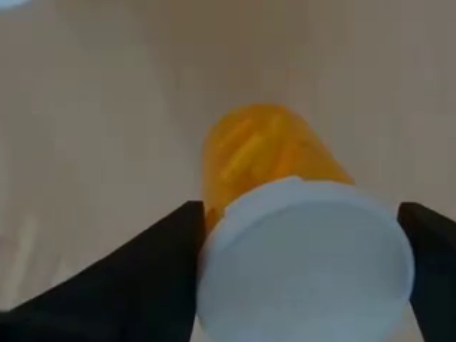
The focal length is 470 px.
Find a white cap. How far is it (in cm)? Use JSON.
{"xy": [306, 274], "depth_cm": 9.1}
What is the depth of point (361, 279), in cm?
9.2
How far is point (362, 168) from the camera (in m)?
0.200
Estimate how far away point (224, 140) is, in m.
0.140
